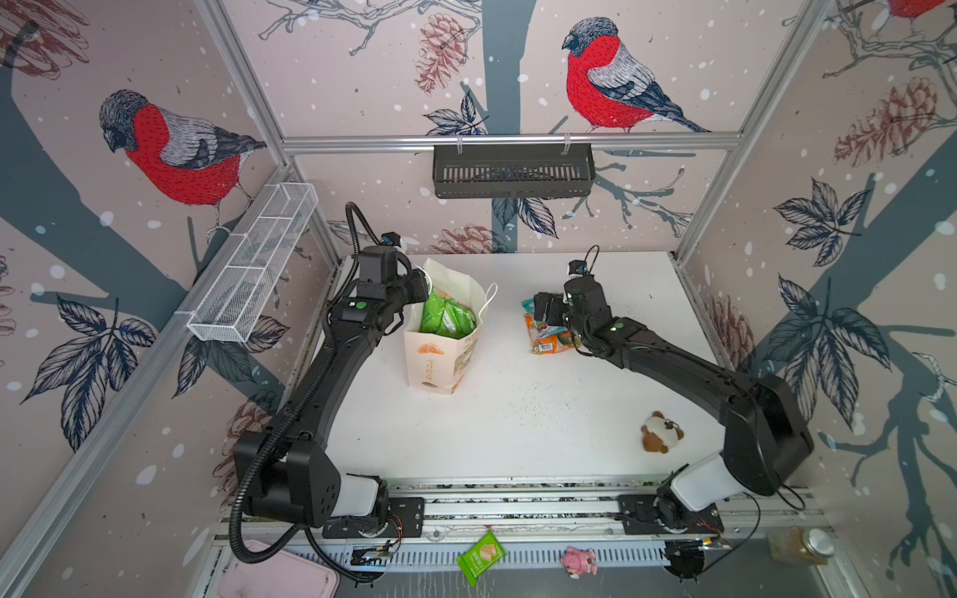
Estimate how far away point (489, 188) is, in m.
1.065
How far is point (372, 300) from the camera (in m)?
0.611
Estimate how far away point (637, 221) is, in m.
1.170
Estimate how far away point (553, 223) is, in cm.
118.4
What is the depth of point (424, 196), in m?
1.096
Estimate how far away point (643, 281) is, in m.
1.165
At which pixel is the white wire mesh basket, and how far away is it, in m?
(290, 205), 0.933 m
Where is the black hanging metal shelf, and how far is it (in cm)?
(494, 173), 106.7 cm
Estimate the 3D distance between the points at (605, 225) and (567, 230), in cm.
12.4
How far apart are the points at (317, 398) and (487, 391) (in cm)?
53.2
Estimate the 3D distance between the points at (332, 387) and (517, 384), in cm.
55.8
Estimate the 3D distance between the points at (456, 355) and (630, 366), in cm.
34.7
